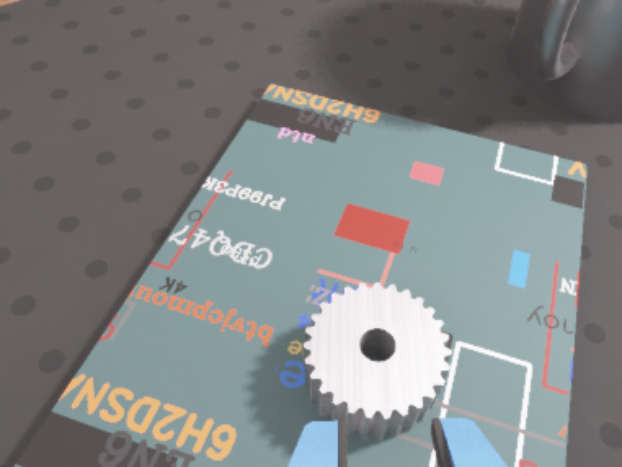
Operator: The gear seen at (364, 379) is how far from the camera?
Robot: Looks like 143 mm.
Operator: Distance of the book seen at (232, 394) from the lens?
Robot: Around 160 mm.
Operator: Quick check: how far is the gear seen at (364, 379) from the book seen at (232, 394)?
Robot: Around 41 mm, point to point.
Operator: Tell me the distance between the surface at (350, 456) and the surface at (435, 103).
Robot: About 170 mm, straight-line.
